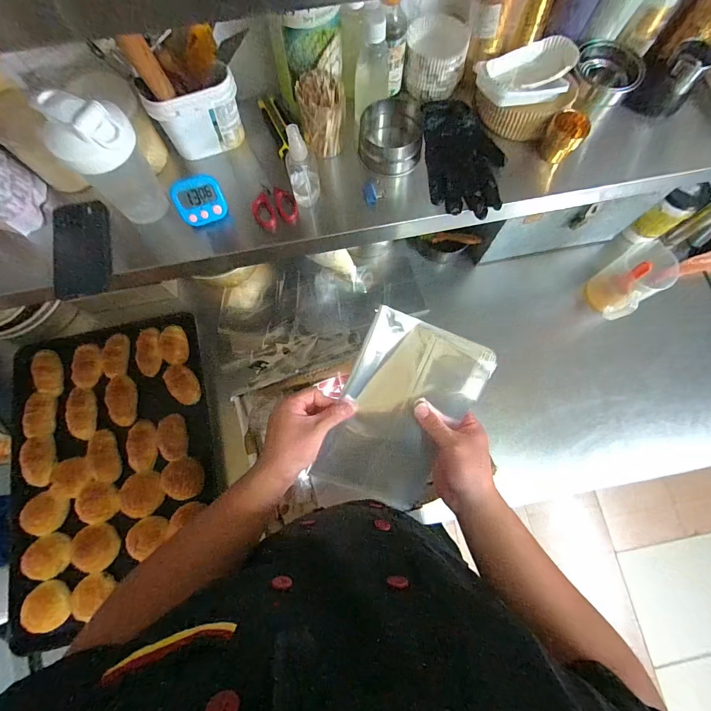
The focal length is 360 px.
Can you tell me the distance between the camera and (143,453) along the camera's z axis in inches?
28.59

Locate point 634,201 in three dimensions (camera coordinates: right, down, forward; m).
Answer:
(0.571, -0.314, 0.734)

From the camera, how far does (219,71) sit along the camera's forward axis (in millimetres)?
479

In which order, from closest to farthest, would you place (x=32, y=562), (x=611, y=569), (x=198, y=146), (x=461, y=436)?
1. (x=461, y=436)
2. (x=198, y=146)
3. (x=32, y=562)
4. (x=611, y=569)

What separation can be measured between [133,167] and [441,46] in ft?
1.630

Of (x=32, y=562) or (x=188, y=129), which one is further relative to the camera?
(x=32, y=562)

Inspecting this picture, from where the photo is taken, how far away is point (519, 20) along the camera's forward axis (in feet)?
1.791

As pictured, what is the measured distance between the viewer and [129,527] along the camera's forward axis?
2.270ft

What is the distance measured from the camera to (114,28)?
0.859 feet

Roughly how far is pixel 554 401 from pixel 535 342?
0.456 ft

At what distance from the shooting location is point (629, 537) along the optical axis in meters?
1.409

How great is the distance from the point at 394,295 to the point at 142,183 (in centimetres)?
54.3

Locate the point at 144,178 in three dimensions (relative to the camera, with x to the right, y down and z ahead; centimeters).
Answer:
(-29.5, -24.8, 50.1)

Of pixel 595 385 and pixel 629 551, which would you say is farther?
pixel 629 551

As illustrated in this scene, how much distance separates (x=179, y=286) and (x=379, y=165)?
0.555m

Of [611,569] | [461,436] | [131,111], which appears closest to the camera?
[461,436]

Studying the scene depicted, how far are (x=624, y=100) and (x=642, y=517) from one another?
1523 mm

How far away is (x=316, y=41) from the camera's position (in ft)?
1.584

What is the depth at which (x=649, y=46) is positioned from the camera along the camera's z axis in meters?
0.604

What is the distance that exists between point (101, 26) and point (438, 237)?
2.298ft

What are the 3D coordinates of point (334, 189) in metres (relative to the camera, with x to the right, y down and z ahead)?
(-0.038, -0.299, 0.645)

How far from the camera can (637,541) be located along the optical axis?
1.422 m

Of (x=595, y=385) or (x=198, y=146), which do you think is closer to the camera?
(x=198, y=146)
